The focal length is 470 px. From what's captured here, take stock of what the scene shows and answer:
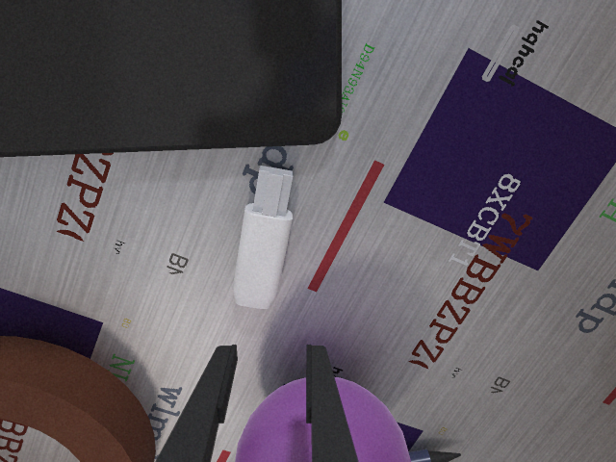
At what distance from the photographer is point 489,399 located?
21.3 cm

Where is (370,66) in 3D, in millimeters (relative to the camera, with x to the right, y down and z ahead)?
(21, -54, 156)

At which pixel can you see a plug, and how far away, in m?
(264,240), 0.165 m

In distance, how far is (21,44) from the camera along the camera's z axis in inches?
5.55

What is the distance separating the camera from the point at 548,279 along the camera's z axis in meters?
0.190

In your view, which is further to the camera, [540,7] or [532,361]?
[532,361]

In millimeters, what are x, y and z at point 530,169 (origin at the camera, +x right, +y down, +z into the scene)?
(82, -22, 172)

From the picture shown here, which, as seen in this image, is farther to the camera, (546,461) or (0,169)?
(546,461)

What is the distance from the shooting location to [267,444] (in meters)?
0.159

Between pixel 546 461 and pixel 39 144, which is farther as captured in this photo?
pixel 546 461

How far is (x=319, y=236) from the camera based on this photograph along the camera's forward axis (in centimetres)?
17.8

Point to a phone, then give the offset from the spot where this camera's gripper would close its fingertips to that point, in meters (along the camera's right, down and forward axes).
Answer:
(167, 75), offset (-0.034, -0.080, 0.024)

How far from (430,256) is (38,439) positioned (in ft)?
0.625

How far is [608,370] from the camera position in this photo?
21.0 centimetres

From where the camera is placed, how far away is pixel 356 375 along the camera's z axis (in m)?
0.205

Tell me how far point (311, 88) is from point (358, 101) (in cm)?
1.9

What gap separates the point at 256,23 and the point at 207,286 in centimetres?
9.8

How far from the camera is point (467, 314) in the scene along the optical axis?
0.640 ft

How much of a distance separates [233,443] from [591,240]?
0.177 m
